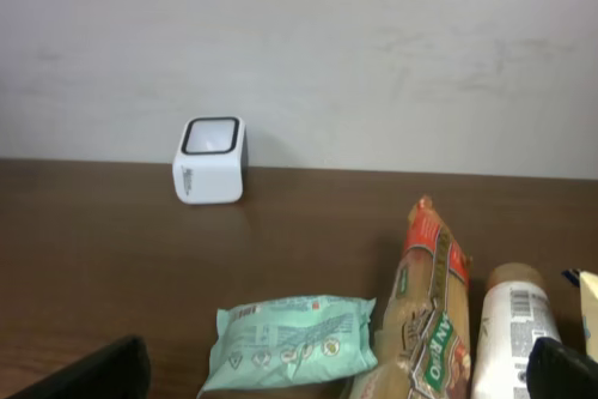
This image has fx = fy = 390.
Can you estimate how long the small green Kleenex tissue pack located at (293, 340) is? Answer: close to 118 mm
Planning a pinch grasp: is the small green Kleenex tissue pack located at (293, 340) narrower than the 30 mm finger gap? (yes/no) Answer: No.
